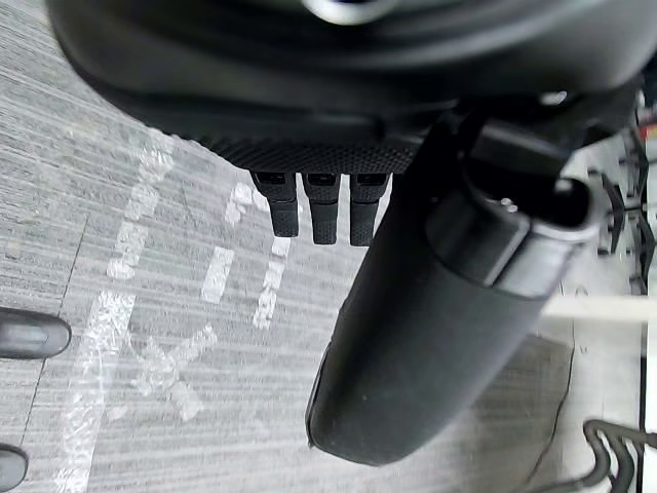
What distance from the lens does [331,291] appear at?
2.582 ft

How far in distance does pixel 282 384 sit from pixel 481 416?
85.2 cm

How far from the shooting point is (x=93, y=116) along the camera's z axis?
1.591ft

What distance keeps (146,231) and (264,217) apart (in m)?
0.228

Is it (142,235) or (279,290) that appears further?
(279,290)

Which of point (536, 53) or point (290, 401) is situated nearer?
point (536, 53)

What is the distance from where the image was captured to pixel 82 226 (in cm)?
47.8

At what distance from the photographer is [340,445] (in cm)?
7.3

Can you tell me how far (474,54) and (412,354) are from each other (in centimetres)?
4.4

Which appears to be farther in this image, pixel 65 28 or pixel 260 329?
pixel 260 329

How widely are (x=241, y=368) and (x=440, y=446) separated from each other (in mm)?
755

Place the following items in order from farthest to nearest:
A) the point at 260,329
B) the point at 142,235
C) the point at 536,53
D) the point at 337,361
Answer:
the point at 260,329 → the point at 142,235 → the point at 337,361 → the point at 536,53

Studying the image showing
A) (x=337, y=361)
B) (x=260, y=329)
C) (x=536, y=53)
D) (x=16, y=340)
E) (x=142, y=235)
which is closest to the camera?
(x=536, y=53)

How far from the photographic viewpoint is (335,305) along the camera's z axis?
792mm

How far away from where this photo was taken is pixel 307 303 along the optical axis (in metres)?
0.743

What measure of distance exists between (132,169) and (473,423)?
1.268m

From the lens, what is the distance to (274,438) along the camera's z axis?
676 millimetres

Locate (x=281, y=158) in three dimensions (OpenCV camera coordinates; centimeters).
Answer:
(-1.5, -2.5, 7.7)

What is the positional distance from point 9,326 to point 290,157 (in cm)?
57.7

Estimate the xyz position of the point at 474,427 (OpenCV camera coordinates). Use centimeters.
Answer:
(47.9, 61.1, 111.8)

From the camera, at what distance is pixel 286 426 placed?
27.39 inches

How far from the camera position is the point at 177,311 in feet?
1.890

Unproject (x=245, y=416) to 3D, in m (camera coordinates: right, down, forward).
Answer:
(-0.203, 0.328, 0.642)
